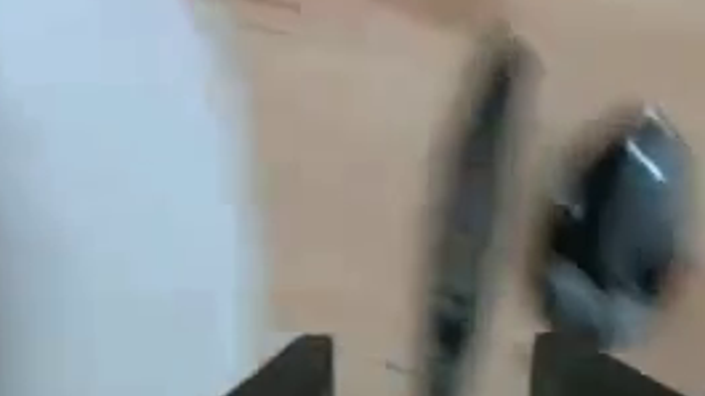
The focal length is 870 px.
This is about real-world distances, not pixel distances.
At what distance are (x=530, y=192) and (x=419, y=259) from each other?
0.134 ft

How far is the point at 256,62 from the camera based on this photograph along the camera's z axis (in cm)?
25.5

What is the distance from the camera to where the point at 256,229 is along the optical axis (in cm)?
24.5

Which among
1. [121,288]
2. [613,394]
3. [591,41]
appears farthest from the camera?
[591,41]

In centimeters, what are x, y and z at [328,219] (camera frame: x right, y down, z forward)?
(-0.7, 0.6, 25.1)

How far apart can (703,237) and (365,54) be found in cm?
12.0

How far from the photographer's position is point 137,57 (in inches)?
9.69

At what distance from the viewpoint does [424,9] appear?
267mm

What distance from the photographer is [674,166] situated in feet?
0.856

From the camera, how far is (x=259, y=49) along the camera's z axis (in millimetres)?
255

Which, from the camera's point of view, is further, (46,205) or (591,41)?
(591,41)

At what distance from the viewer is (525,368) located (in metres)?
0.254

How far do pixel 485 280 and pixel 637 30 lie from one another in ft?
0.317

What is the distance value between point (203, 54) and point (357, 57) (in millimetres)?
46

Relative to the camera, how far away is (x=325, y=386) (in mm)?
94

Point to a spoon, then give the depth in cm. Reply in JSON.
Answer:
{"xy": [623, 216], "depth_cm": 25.3}

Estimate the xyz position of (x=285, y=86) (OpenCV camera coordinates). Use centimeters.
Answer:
(-1.9, -3.2, 25.5)

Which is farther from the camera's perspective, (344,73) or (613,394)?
(344,73)

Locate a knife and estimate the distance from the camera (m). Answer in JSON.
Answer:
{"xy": [456, 240], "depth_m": 0.257}
